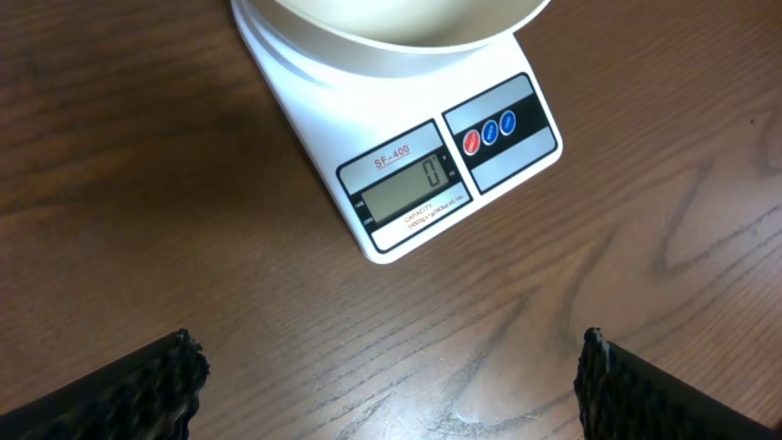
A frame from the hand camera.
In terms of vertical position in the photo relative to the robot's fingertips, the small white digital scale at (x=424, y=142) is further up.
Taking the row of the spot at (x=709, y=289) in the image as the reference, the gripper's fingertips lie below it.
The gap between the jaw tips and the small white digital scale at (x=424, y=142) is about 15.9 cm.
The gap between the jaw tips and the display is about 14.6 cm.
